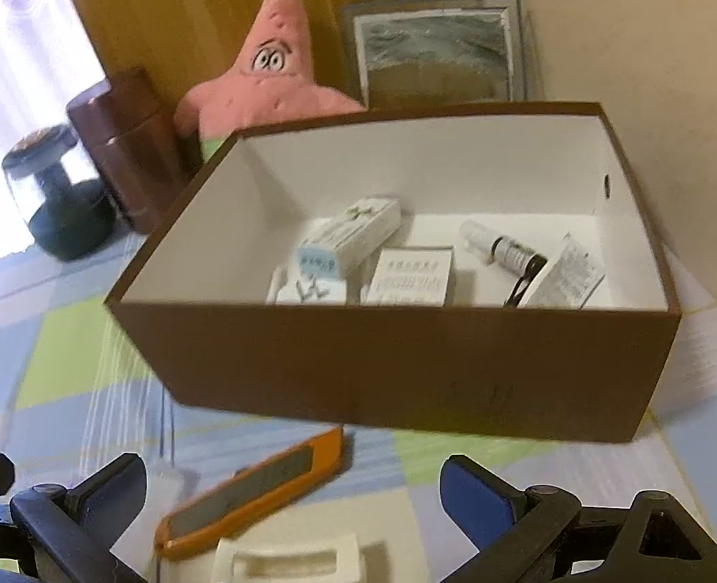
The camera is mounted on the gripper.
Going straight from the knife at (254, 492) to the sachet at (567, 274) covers 281 millimeters.
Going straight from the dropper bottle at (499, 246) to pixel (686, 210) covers 176 millimeters.
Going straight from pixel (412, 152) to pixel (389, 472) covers 281 millimeters.
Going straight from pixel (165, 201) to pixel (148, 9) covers 249 millimeters.
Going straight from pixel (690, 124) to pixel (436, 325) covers 288 millimeters.
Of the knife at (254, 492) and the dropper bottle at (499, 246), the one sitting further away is the dropper bottle.
